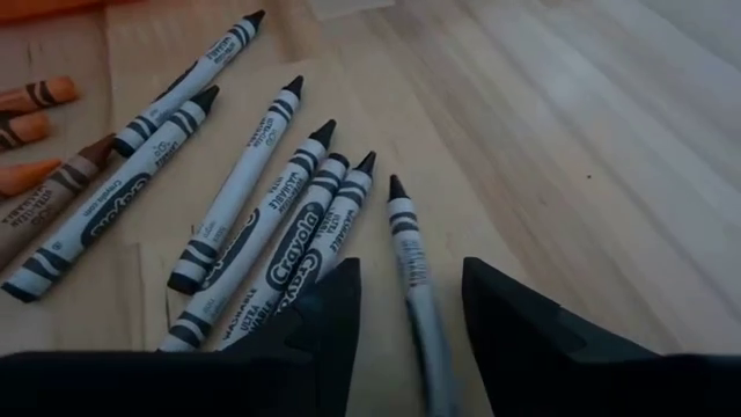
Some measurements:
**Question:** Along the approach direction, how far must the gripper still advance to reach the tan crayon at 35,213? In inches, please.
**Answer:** About 0.5 in, forward only.

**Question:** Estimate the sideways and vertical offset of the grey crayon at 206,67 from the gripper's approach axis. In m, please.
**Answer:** It's 0.078 m to the left and 0.056 m up.

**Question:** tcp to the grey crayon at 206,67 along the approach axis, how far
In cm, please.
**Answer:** 6.5 cm ahead.

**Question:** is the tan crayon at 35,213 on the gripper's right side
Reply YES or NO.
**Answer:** NO

